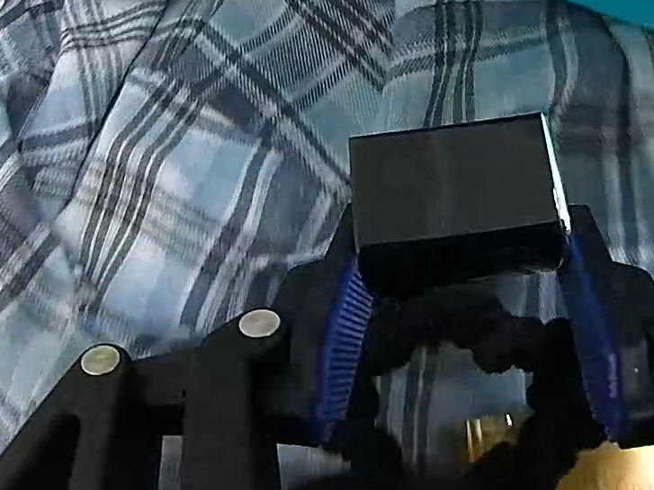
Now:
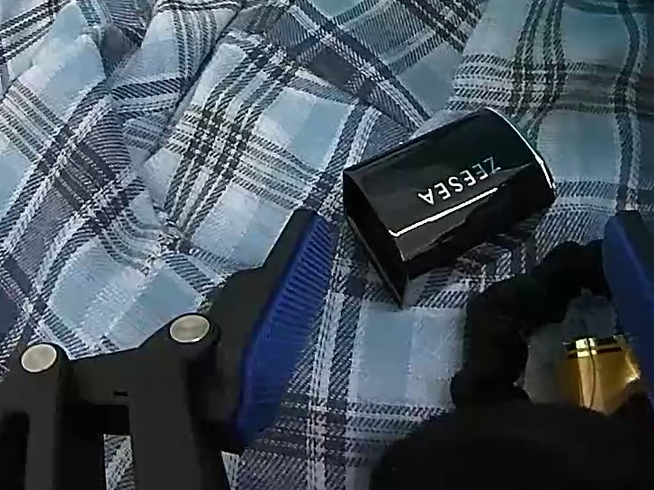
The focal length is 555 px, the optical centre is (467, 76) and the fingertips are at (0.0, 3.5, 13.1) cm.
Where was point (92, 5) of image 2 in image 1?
[2, 49]
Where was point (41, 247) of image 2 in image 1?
out of view
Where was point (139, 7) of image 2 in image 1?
[51, 43]
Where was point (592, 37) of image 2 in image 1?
[510, 63]
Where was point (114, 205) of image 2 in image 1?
[30, 265]
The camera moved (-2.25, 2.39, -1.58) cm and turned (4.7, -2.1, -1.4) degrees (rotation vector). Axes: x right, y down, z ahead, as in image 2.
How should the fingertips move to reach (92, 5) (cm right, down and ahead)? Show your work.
Match in image 1: (2, 49)
Lens distortion: large, but it has little effect on this depth
With the camera's turn undone = (2, 49) rotated by (-4.7, 2.1, 1.4) degrees = (36, 84)
Disparity in y = 84 - 5 = 79 px
Pixels from centre = 84 - 76 = 8 px
Depth = (focal length · move down - pixels from centre · move ahead) / disparity = (555 · 2.39 - 8 · (-1.58)) / 79 = (1326.45 - (-12.64)) / 79 = 1339.09 / 79 = 17.0 cm
Right of the camera ≈ -13.9 cm
Down from the camera ≈ -2.6 cm
From the fingertips = (right, down, depth) - fingertips = (-13.9, -2.6, 17.0) - (0.0, 3.5, 13.1) = (-13.9, -6.1, 3.9) cm
Would closing now pinch that exact spot? no
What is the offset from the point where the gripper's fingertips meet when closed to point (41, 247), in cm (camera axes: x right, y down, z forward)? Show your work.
Match in image 1: out of view, so can't triangulate
Estimated depth ≈ 11.2 cm
Right of the camera ≈ -11.6 cm
Down from the camera ≈ 4.6 cm
From the fingertips = (right, down, depth) - fingertips = (-11.6, 4.6, 11.2) - (0.0, 3.5, 13.1) = (-11.6, 1.1, -1.9) cm
Would closing now pinch that exact spot? no
